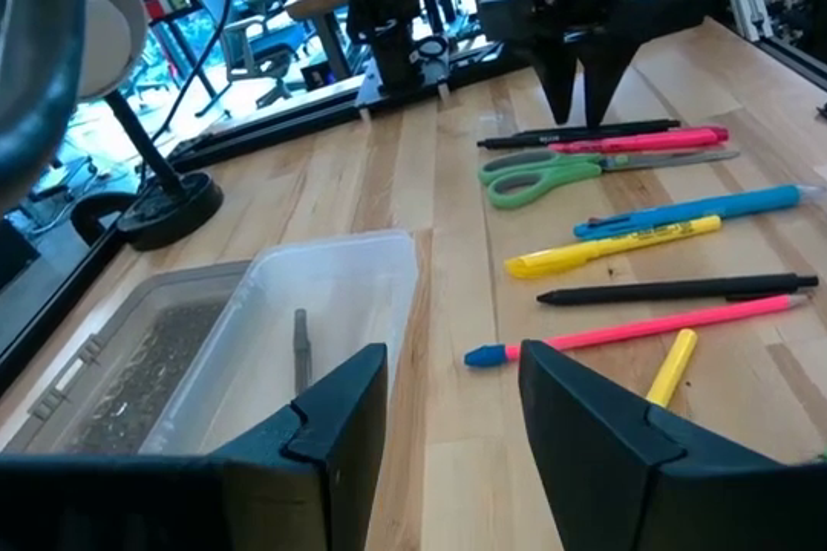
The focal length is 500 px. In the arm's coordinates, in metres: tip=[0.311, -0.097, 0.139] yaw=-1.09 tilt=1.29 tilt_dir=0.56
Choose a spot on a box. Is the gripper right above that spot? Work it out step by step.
Box: pixel (224, 352)
Where the gripper would land: below the picture
Offset right in the picture ≈ -0.178 m
Offset up in the picture ≈ 0.167 m
Picture right, in the arm's axes = (cos(yaw), sin(yaw)) = (cos(-1.09), sin(-1.09)) = (0.462, -0.887)
Picture up, in the arm's axes = (-sin(yaw), cos(yaw)) = (0.887, 0.462)
Move = offset right * picture right + offset up * picture up = -0.178 * (0.462, -0.887) + 0.167 * (0.887, 0.462) = (0.066, 0.235) m
Target = tip + move = (0.311, -0.097) + (0.066, 0.235) = (0.377, 0.138) m
Distance to move = sqrt(0.066^2 + 0.235^2) = 0.244 m
Lined up (within 0.02 m)? 0.244 >= 0.02, so no
